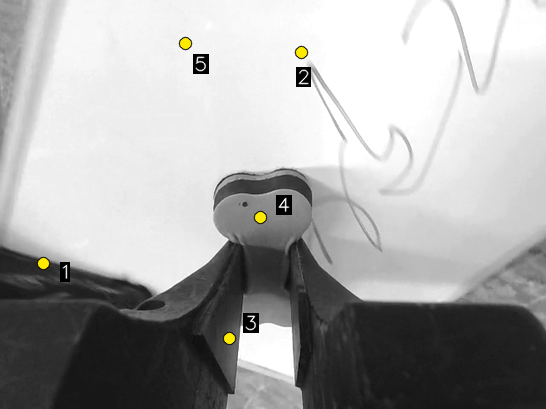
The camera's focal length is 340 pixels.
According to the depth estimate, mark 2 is eleven centimetres from the camera.
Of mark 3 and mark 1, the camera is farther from mark 1.
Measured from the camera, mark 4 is twelve centimetres away.
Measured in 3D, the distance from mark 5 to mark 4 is seven centimetres.
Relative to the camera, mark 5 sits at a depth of eleven centimetres.
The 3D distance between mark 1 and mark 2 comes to fifteen centimetres.
